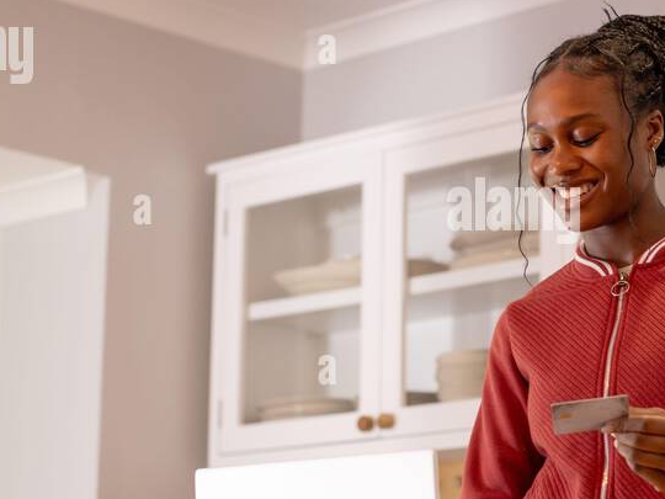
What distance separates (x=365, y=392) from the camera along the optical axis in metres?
3.85

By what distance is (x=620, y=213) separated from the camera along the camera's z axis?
184cm

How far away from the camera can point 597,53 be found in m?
1.87

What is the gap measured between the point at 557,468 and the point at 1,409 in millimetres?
2765

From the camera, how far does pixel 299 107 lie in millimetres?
4626

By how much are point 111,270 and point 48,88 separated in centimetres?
43

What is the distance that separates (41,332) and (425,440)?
106cm

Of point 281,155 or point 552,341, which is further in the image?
point 281,155

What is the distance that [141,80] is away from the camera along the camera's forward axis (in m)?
4.28

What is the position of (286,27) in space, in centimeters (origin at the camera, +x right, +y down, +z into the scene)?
(-11, -55, 452)

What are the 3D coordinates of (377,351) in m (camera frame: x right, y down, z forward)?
(0.10, 0.22, 3.84)

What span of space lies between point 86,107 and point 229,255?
46 cm

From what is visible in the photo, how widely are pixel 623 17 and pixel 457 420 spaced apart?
1.85 metres

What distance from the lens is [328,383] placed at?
13.0 feet

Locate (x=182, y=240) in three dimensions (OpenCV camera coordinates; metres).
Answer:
(-0.35, -0.02, 4.30)

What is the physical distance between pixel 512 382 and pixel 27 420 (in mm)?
2553

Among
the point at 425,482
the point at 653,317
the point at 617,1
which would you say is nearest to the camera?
the point at 425,482

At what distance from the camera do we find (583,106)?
183 centimetres

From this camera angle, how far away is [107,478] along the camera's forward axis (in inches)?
159

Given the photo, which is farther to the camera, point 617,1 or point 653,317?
point 617,1

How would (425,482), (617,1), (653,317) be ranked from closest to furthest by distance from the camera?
1. (425,482)
2. (653,317)
3. (617,1)

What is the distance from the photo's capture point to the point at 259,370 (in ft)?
13.4
